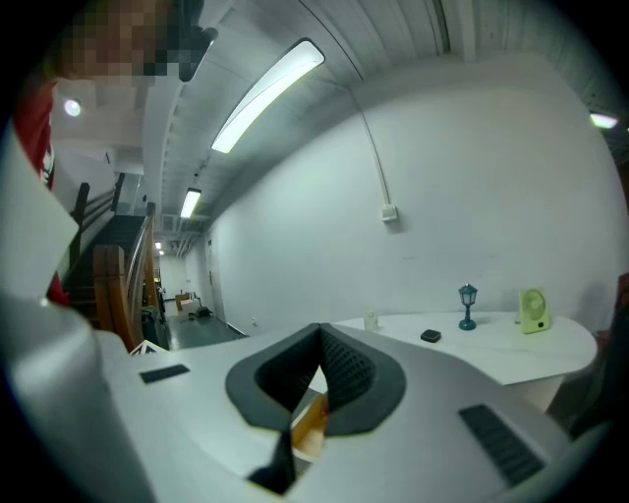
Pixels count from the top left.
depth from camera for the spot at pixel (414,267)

It's roughly 738mm from the lens.

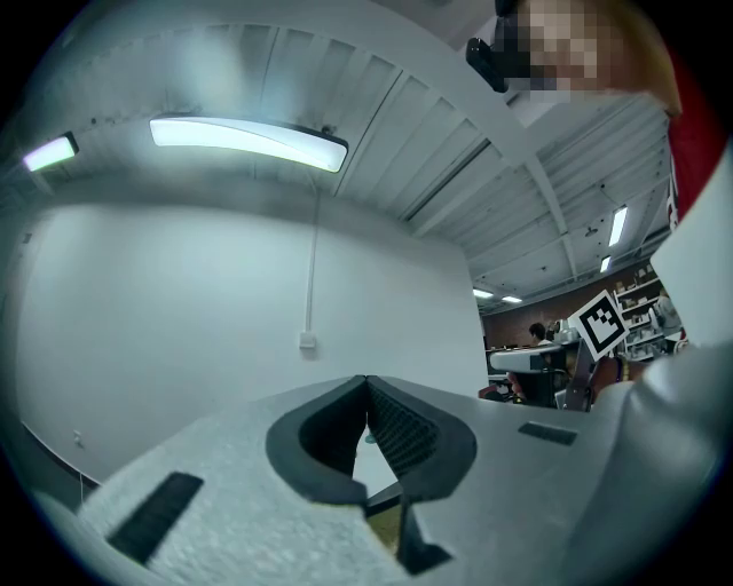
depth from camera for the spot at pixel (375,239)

It's roughly 1521mm from the lens.

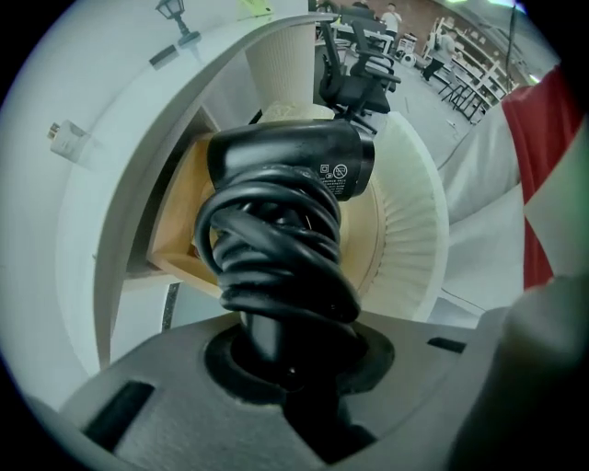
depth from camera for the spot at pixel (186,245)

It's roughly 234mm from the lens.

